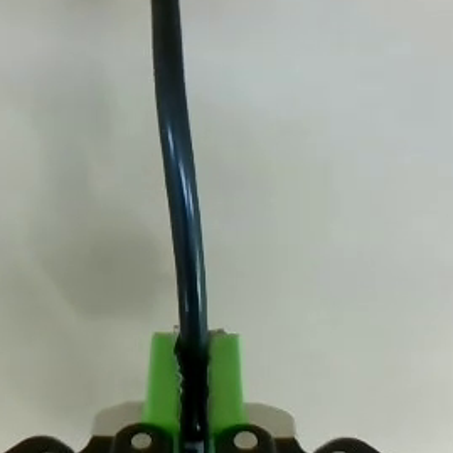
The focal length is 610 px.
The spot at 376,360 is zero centimetres above the table.
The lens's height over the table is twenty-one centimetres.
